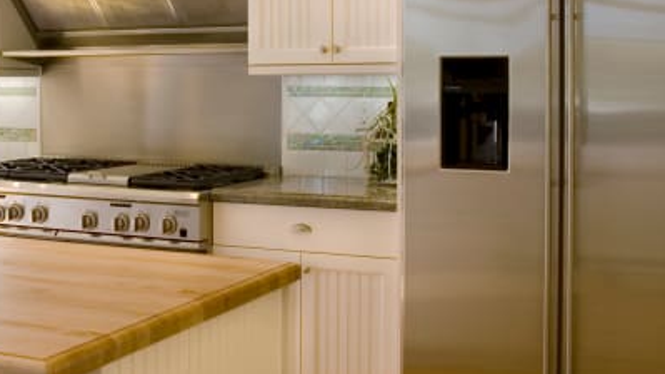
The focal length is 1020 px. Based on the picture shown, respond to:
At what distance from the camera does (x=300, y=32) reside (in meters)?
3.90

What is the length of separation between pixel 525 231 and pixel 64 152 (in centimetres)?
231

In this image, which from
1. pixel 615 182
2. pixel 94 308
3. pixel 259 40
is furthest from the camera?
pixel 259 40

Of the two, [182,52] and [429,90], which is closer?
[429,90]

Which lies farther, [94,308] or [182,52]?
[182,52]

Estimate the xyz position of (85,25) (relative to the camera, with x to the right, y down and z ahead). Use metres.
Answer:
(-1.14, -0.74, 4.56)

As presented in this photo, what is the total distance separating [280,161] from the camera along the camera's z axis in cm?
430

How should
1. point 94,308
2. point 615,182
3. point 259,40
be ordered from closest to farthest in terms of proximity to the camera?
point 94,308
point 615,182
point 259,40

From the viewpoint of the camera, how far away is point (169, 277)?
7.01 feet

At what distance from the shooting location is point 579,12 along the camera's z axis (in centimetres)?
330

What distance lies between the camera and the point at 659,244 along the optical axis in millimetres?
3291

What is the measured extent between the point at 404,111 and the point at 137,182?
1053 mm

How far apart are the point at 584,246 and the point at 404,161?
2.04 ft

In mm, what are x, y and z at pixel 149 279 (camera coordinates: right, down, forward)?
(-383, 194, 2114)

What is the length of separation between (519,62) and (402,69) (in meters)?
0.38

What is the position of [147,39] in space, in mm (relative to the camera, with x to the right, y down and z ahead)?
(-831, -663, 4492)

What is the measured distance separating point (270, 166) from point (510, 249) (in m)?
1.25

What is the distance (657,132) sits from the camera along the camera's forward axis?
3268mm

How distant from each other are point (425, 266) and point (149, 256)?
1.34 meters

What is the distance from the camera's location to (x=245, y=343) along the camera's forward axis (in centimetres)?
219

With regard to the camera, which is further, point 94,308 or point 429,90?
point 429,90

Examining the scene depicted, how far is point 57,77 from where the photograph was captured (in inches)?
185

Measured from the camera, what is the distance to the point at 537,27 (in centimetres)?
334
